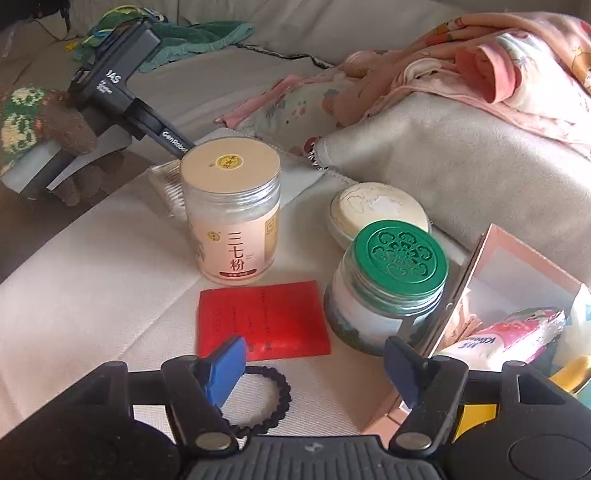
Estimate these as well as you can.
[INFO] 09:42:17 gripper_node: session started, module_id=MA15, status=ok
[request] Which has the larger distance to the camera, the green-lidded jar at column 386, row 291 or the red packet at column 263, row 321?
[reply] red packet
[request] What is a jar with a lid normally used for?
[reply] It is used to store food or other small items and keep them covered.
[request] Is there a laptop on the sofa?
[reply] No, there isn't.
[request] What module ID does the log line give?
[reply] MA15
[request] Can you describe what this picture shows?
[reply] Lidded jars, a red packet, a dark beaded band and an open box of items sit on a pale sofa with fabric piled behind them, while gripper parts show at the left and bottom.
